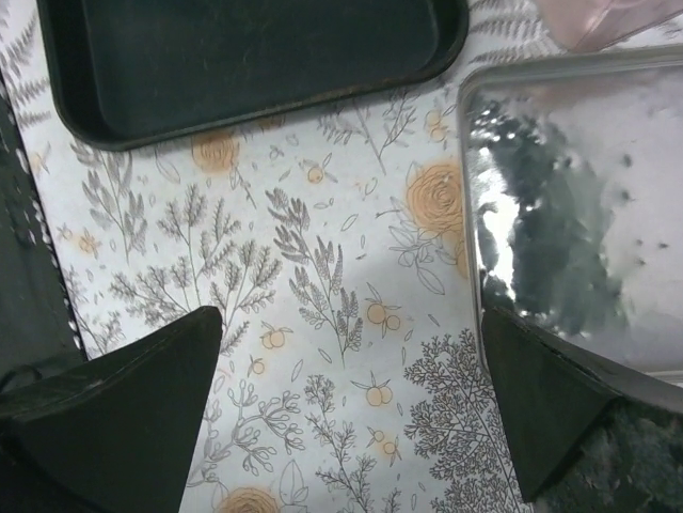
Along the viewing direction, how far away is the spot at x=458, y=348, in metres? 0.263 metres
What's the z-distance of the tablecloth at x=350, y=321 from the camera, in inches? 10.6 inches
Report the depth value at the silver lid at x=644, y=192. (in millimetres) 259 millimetres
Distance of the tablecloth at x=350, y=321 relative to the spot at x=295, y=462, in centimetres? 8.8 centimetres
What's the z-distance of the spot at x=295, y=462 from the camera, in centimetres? 26.8 centimetres
